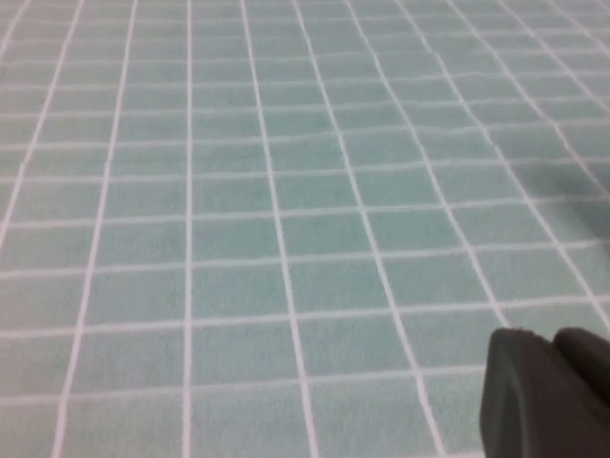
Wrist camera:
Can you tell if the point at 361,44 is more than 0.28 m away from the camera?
yep
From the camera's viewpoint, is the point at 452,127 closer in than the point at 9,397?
nope
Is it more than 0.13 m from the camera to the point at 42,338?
yep
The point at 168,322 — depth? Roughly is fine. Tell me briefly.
Around 0.31 m.
